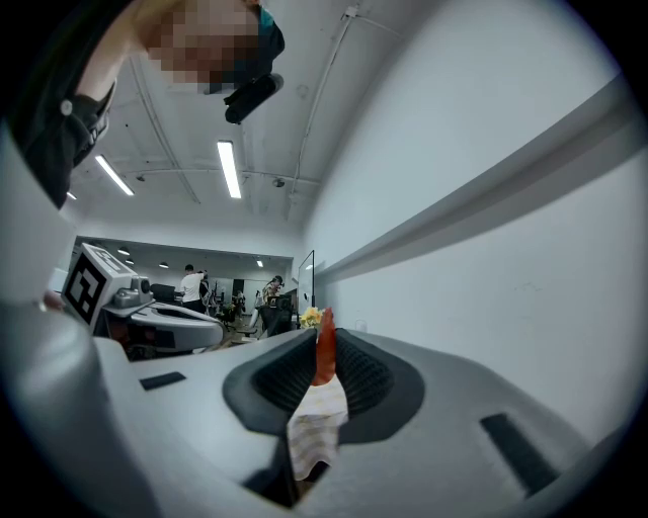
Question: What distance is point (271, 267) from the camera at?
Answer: 5189 millimeters

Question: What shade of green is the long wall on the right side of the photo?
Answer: It isn't green; it's white.

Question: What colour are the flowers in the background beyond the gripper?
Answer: The flowers are yellow.

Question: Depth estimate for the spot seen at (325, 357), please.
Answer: 98 millimeters

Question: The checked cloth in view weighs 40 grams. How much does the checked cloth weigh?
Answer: 40 grams

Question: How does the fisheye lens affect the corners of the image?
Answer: The corners are darkened to black by the round edge of the lens view.

